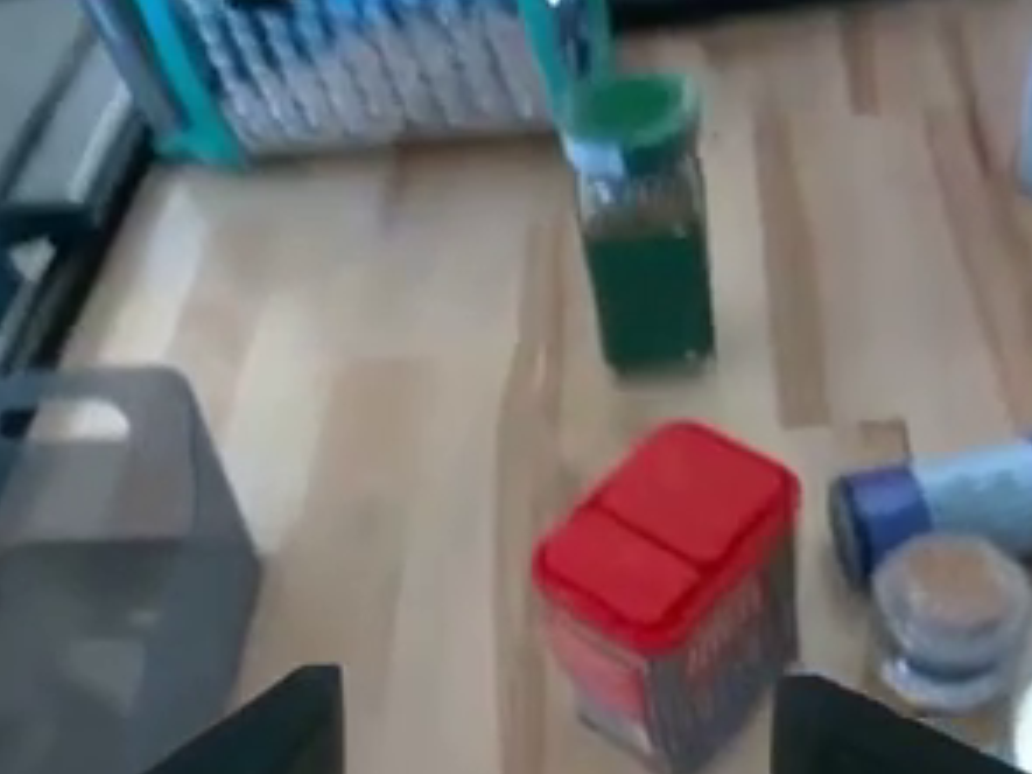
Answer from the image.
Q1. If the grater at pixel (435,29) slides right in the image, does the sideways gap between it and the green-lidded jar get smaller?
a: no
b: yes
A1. b: yes

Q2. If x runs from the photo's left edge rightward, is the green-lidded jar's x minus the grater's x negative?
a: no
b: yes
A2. a: no

